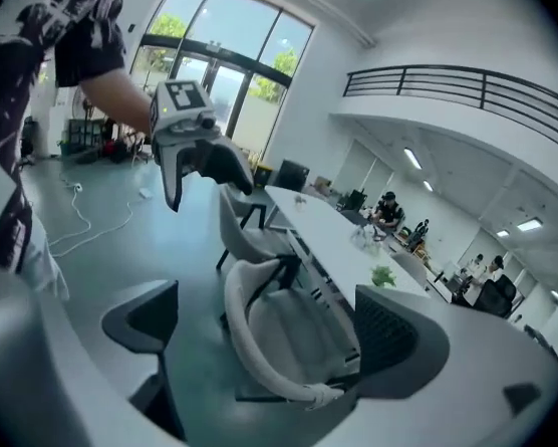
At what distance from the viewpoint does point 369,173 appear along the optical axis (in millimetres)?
5550

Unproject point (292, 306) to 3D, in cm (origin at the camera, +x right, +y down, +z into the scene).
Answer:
(6.9, 40.0, 68.5)

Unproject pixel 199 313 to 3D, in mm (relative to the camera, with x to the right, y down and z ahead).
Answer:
(-525, 620, 865)

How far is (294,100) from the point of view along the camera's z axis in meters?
3.13

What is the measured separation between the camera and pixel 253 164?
139.17 inches

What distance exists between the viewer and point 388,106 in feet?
6.82

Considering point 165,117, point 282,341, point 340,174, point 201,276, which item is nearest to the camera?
point 165,117

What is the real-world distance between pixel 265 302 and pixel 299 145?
4.15 meters

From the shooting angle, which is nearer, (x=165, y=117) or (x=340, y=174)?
(x=165, y=117)

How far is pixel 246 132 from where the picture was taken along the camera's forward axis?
11.224 feet

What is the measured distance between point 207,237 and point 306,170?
100.74 inches

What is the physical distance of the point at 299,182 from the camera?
10.996 ft

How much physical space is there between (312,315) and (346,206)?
5645 millimetres

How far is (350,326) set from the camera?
25.97 inches

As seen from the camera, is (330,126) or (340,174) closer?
(330,126)

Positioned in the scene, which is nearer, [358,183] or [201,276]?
[201,276]

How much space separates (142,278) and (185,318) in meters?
0.46

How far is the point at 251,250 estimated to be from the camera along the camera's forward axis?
0.62 meters

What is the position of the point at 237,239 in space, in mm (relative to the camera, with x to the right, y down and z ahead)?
(-174, 69, 618)

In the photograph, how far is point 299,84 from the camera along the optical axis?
290.6 centimetres

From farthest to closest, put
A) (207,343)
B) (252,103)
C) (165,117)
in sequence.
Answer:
(252,103) > (207,343) > (165,117)

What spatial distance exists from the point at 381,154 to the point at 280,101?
448.9 cm

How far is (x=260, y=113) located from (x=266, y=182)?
71.21 inches
